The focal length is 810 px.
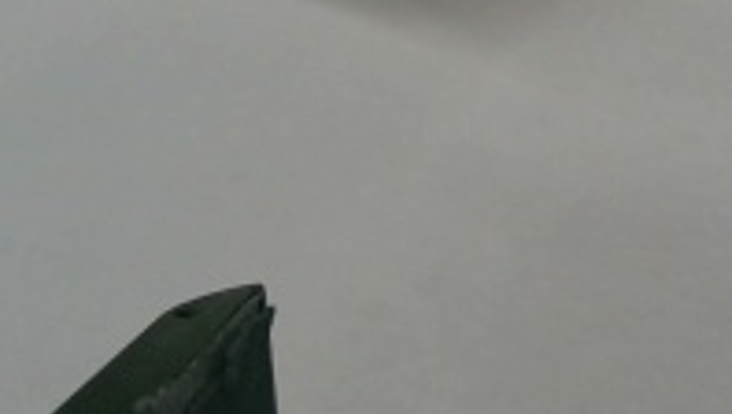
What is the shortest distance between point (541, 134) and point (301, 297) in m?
0.072

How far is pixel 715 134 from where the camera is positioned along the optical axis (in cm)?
19.1

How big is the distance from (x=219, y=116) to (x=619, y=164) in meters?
0.106

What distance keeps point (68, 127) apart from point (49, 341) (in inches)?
2.70

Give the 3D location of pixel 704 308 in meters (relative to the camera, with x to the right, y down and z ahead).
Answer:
(0.072, 0.021, 0.161)

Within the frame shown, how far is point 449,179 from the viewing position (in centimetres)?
19.7

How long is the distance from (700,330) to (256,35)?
0.500 feet

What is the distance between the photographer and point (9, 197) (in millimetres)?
218

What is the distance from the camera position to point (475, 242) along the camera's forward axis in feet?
0.601

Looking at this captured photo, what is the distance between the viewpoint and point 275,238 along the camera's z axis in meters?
0.195

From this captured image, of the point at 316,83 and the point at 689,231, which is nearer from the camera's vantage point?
the point at 689,231

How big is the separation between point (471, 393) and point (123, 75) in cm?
14.2

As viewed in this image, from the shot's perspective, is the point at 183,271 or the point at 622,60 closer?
the point at 183,271

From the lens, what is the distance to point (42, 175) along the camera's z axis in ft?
0.728

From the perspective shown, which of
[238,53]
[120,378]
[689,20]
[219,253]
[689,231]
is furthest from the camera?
[238,53]

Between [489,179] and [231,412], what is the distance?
0.122 meters

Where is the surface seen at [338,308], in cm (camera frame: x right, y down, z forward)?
(-0.6, 2.2, 17.9)

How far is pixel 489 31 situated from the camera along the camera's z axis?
23.0cm

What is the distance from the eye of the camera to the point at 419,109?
215 mm

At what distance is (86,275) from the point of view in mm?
197

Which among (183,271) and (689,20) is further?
(689,20)

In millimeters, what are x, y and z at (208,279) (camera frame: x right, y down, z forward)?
(-35, 17, 190)

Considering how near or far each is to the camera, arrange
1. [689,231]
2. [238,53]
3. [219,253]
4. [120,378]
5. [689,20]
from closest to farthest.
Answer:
[120,378] → [689,231] → [219,253] → [689,20] → [238,53]
